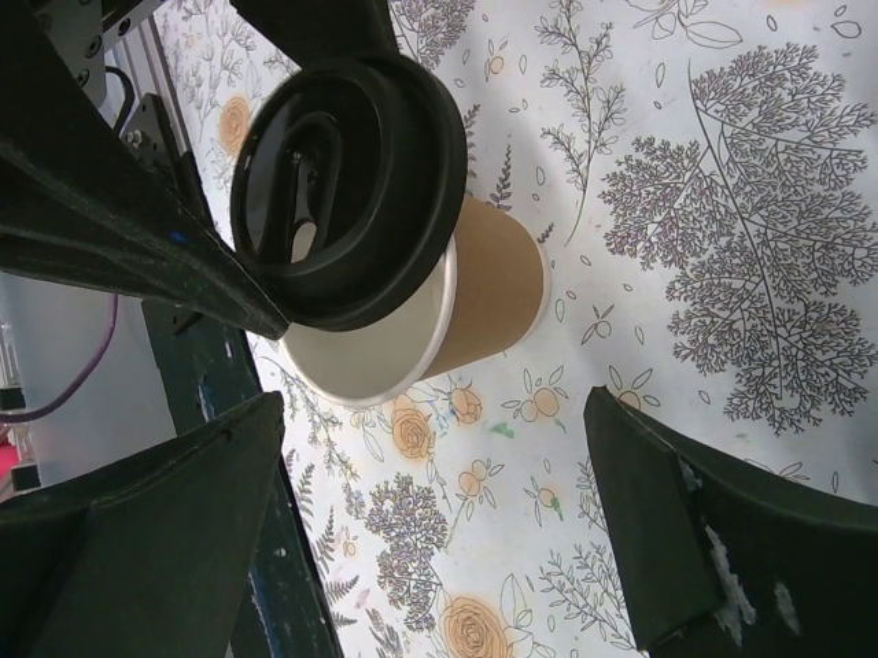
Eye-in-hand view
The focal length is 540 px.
**Question:** How big is the gap between the gripper tips and the lid at [351, 185]? Answer in cm.
**Answer:** about 6.5 centimeters

**Question:** By how much should the gripper move forward to bring its tips level with the cup at [493, 283]? Answer in cm.
**Answer:** about 5.1 centimeters

**Question:** Would you say the cup at [493, 283] is left or right of the gripper?
**Answer:** right

